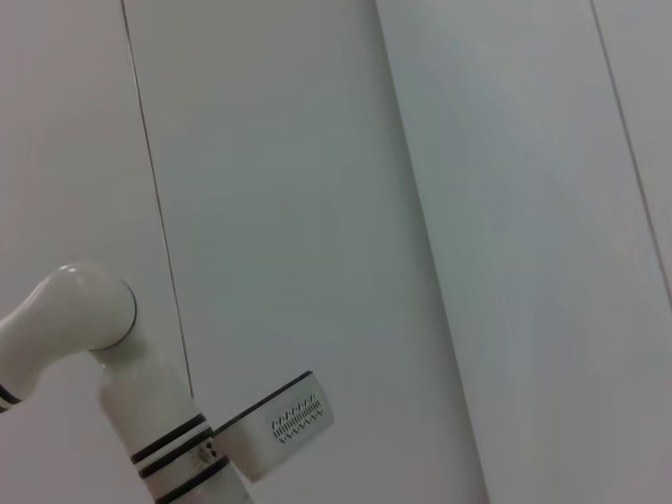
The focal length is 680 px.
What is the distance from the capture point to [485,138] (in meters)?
0.766

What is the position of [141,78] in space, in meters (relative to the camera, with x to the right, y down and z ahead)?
(-0.241, -0.215, 0.859)

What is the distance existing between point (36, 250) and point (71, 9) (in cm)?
29.6

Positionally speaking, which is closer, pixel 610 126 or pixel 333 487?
pixel 610 126

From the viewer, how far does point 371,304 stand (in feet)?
3.003

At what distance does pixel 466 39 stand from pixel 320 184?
26.2 cm

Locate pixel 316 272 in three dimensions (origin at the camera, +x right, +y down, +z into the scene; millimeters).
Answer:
(-25, 27, 898)

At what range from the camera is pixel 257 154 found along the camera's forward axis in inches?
34.99

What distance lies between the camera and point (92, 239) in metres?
0.827

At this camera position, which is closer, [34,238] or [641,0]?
[641,0]

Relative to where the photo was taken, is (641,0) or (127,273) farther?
(127,273)

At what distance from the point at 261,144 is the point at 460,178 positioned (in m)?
0.261

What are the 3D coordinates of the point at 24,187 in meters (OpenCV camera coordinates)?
(-0.364, -0.075, 0.813)

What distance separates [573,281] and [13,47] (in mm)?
690

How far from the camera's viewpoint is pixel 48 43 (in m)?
0.834

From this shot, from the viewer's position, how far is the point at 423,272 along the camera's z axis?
36.89 inches

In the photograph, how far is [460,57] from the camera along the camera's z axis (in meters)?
0.783

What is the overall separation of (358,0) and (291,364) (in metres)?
0.503

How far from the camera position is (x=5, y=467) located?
744 millimetres

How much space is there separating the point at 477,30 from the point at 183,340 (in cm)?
49.4

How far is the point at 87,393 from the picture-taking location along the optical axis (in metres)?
0.775
